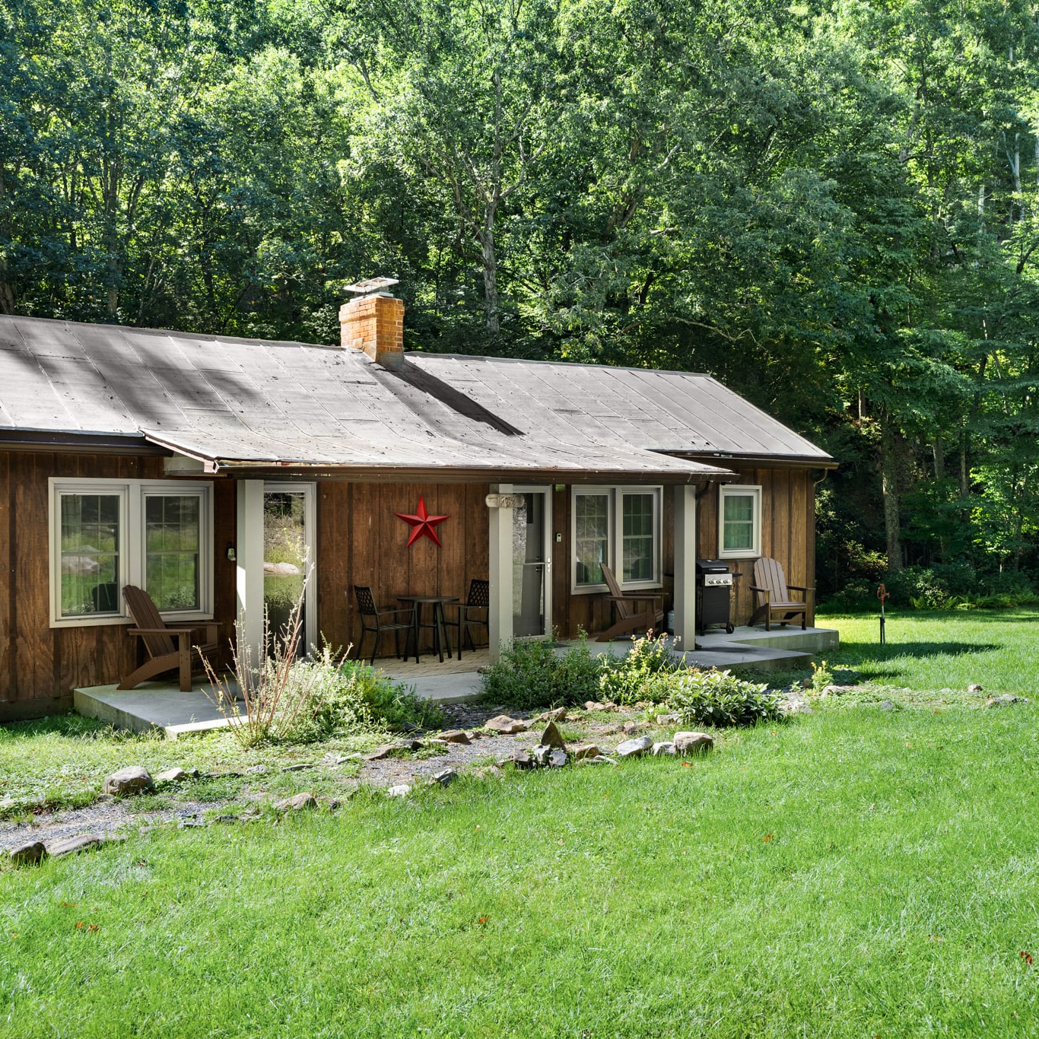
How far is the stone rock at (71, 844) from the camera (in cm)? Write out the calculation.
Edge pixels: (46, 851), (104, 837)
Physical size: about 28.8 cm
Size in the image = sqrt((104 - 46)^2 + (851 - 837)^2) = 60 px
Focal length: about 1040 px
Distance from the camera = focal length * physical size / size in the image = 1040 * 28.8 / 60 = 499.2 cm
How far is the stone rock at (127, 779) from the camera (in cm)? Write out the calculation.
Edge pixels: (101, 789), (153, 780)
Physical size: about 31.3 cm
Size in the image = sqrt((153 - 101)^2 + (789 - 780)^2) = 53 px
Distance from the camera = focal length * physical size / size in the image = 1040 * 31.3 / 53 = 614.2 cm
